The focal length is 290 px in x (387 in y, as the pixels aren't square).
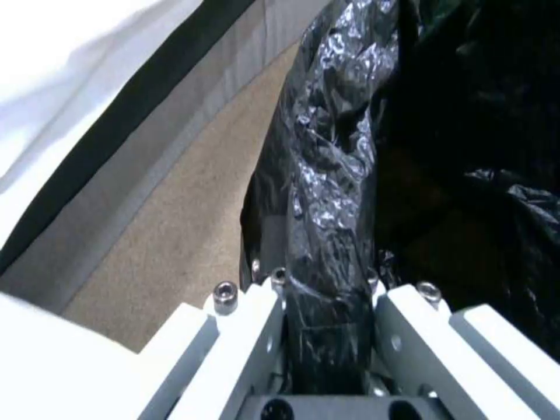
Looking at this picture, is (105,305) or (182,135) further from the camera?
(182,135)

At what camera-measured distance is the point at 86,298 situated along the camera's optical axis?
0.45m

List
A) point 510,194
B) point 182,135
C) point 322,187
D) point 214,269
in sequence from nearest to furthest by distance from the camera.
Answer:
point 322,187, point 510,194, point 214,269, point 182,135

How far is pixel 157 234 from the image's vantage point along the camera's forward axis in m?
0.50

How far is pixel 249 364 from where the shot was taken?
0.239 feet

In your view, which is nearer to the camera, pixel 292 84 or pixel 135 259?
pixel 292 84

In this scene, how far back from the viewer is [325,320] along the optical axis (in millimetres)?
89

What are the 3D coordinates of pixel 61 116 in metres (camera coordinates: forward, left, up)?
(0.234, 0.181, 0.058)

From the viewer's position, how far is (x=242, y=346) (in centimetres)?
7.5

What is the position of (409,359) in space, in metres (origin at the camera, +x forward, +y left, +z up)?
(0.080, -0.037, -0.032)

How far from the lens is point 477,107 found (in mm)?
189

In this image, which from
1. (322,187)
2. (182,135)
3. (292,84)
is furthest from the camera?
(182,135)

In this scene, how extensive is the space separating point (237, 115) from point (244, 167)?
122mm

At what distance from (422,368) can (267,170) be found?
9.3 centimetres

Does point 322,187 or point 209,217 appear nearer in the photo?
point 322,187

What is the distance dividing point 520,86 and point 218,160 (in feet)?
1.64

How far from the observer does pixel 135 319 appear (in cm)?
43.3

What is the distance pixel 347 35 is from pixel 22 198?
25.3cm

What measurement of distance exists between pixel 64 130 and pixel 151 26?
0.399ft

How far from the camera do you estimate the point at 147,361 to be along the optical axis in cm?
6.9

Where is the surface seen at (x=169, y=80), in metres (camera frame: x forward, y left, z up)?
(0.411, 0.159, 0.140)

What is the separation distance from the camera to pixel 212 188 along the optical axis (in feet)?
1.82
